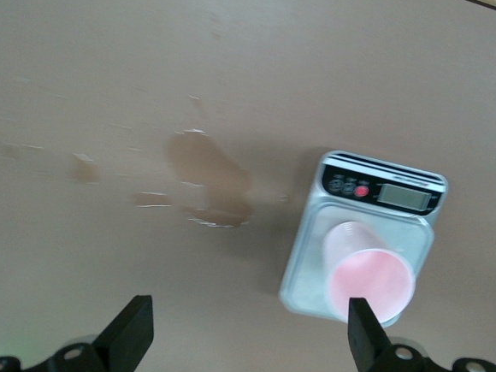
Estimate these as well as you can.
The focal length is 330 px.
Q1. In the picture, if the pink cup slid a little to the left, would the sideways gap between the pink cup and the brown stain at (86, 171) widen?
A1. no

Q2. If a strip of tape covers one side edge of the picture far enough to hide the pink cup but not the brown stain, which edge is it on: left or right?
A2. right

